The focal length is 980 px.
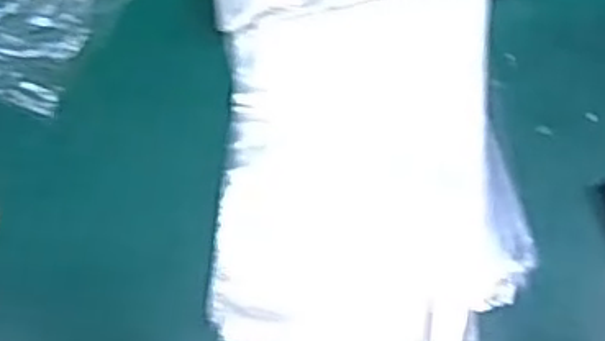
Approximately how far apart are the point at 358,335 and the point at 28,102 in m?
0.211

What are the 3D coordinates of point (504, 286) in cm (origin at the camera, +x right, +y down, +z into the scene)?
(10.1, 5.8, 49.2)

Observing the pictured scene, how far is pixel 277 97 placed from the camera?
1.730ft

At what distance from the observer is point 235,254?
0.501 metres

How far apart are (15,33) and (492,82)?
0.259 m

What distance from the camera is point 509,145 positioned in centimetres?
51.4

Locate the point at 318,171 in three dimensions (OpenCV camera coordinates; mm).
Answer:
(9, 0, 518)

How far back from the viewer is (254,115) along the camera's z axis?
1.718 ft

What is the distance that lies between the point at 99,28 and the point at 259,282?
0.541ft

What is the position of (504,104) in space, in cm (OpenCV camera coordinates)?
(10.8, -3.6, 52.0)

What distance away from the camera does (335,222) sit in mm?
509

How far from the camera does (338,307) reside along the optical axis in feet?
1.621

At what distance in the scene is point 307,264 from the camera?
50.1cm

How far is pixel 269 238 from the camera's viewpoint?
1.657 ft

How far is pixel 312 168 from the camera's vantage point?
0.519 meters
